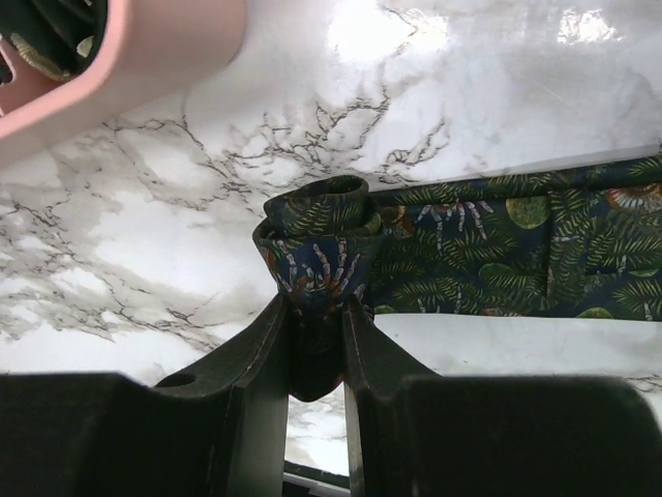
Input: I need to line up with the pink tray located at (161, 44). How far sideways?
Options: 4 cm right | 4 cm left
Output: 4 cm left
Input: What distance is the pink tray located at (161, 44) from the camera at?
Options: 11 cm | 17 cm
Output: 11 cm
